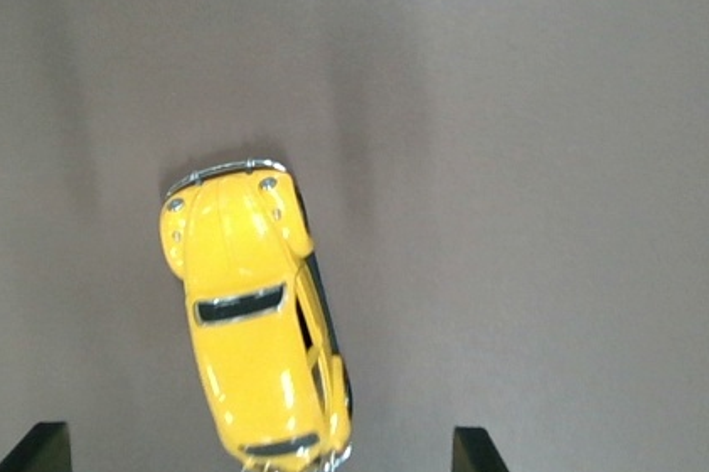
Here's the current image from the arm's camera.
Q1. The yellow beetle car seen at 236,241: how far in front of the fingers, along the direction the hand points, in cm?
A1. Close to 4.1 centimetres.

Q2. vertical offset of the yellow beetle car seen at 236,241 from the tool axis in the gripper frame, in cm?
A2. Move 4.4 centimetres up.

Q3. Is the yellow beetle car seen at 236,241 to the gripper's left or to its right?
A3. Looks like left.

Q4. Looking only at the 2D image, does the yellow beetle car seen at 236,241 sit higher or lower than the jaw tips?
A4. In the 2D image, the yellow beetle car seen at 236,241 appears higher than the jaw tips.

